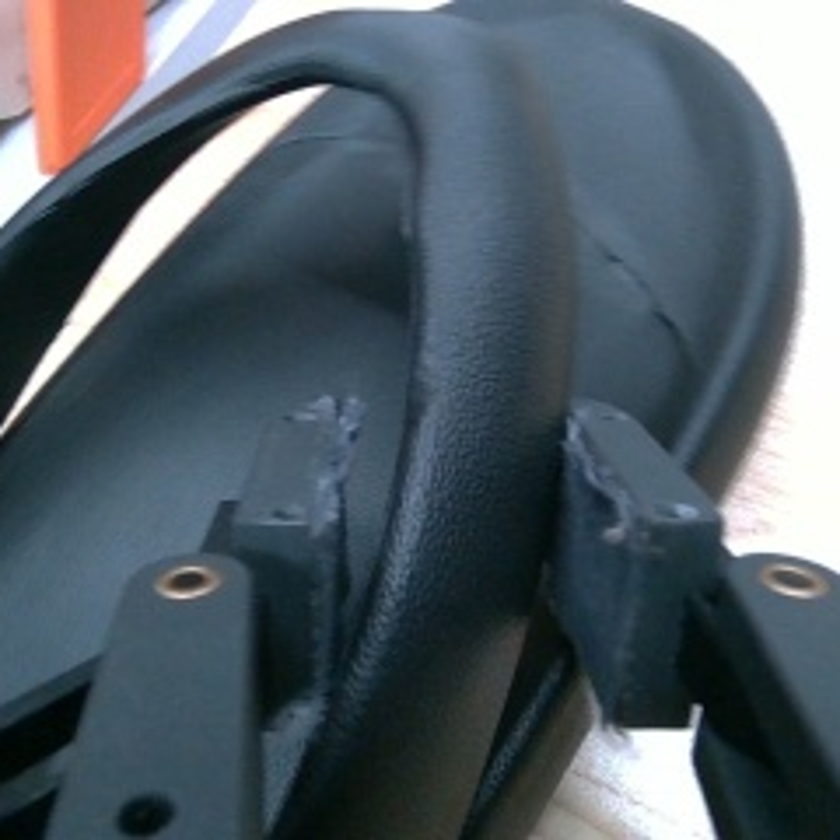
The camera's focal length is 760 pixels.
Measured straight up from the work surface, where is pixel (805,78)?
Approx. 0.0 centimetres.

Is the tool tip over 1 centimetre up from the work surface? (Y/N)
Y.

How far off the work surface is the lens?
Approx. 13.0 centimetres.

